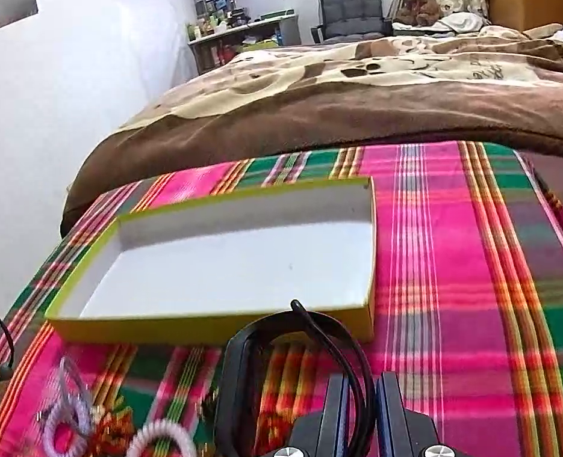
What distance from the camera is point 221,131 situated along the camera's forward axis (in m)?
0.837

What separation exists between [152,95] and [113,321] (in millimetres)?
2297

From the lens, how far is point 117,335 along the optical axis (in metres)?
0.259

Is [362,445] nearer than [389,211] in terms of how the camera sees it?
Yes

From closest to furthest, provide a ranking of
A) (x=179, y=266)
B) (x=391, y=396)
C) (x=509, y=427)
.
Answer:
(x=391, y=396)
(x=509, y=427)
(x=179, y=266)

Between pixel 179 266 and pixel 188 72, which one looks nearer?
pixel 179 266

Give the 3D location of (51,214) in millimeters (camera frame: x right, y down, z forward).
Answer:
(-1082, -113, 1493)

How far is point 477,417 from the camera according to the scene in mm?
149

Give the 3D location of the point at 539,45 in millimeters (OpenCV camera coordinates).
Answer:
(868, -727, 992)

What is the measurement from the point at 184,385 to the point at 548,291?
0.823 ft

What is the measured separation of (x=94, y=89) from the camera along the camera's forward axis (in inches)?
68.25

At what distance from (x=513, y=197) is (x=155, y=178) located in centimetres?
48.1

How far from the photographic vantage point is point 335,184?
32.2 cm

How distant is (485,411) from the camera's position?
0.150 m

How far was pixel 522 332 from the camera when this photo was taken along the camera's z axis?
179 mm

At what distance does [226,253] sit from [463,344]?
21.1cm

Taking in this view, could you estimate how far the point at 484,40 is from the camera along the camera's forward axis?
1.116m

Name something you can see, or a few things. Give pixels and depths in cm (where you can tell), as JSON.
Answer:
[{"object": "plaid cloth", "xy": [482, 309], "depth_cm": 20.3}, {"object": "wide black band", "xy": [238, 375]}, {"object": "box", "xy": [241, 261], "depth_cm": 30.8}]
